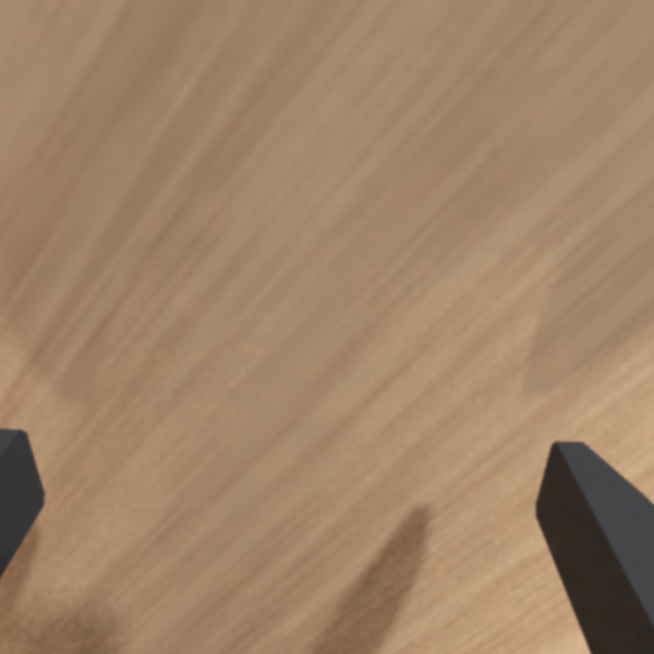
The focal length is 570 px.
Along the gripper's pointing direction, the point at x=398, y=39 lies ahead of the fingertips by 19 mm.
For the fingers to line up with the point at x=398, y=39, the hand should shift 15 mm right.
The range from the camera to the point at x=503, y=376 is 101 mm.
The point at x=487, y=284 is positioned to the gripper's right.
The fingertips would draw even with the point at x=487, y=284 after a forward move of 19 mm.
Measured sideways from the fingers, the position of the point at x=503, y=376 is 37 mm right.
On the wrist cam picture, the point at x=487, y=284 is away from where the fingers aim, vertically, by 22 mm up.
